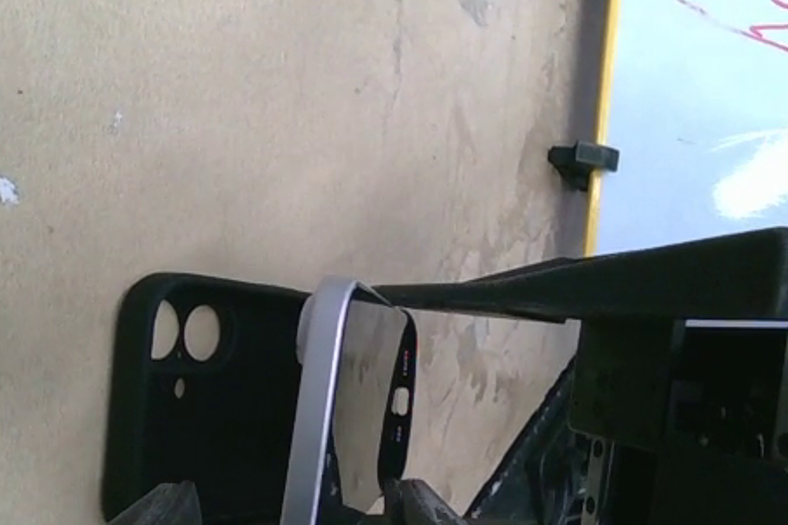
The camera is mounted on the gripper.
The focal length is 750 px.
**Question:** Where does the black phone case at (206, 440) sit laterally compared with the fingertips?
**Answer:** Left by 3.0 cm.

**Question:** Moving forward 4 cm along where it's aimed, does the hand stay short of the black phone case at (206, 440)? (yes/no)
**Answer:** Yes.

